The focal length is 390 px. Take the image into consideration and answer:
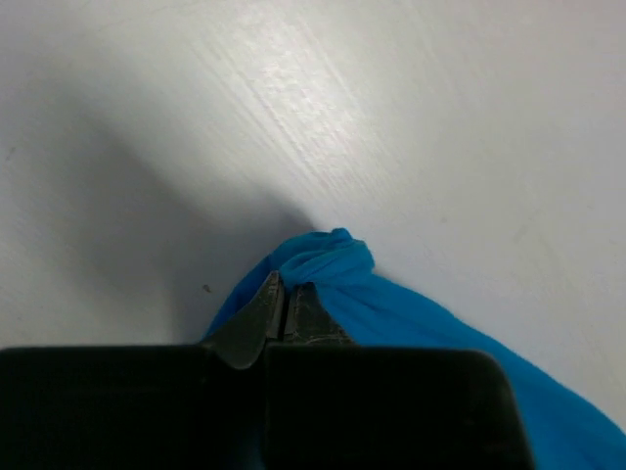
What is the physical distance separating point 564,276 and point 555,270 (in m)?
0.013

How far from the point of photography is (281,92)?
19.7cm

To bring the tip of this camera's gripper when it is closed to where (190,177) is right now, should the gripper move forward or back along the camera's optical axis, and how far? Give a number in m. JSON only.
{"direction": "forward", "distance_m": 0.051}

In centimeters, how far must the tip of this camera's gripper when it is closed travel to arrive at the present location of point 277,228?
7.6

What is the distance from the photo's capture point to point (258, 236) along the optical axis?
0.723 feet

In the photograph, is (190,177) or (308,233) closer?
(190,177)

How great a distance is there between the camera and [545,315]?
11.85 inches

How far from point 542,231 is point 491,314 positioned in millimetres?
70

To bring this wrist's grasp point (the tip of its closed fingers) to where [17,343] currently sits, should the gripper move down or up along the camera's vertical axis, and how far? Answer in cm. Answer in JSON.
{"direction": "down", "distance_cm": 4.0}

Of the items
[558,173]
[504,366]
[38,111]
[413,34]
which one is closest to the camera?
[38,111]

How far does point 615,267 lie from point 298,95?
288mm

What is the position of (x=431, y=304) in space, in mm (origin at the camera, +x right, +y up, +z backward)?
(86, -44, -261)

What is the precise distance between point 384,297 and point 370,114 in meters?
0.112

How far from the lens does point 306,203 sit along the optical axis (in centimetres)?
22.0

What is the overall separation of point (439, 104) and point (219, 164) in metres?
0.130

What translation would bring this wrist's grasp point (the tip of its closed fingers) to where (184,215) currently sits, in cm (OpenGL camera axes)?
(-6.0, 2.9, -5.7)

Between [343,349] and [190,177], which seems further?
[190,177]

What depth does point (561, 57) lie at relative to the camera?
0.229 metres

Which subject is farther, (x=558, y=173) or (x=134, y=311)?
(x=558, y=173)

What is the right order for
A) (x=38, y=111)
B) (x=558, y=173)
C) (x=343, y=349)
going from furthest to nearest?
(x=558, y=173)
(x=38, y=111)
(x=343, y=349)

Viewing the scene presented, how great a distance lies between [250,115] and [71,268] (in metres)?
0.124

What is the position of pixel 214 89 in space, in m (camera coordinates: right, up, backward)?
(-0.045, 0.074, -0.189)

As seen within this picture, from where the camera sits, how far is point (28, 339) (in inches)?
8.18

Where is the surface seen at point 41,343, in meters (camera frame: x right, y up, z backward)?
(-0.146, -0.058, -0.210)

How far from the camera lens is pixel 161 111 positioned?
0.611ft

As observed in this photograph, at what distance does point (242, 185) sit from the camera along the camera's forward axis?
20.8 cm

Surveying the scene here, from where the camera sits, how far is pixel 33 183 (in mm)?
183
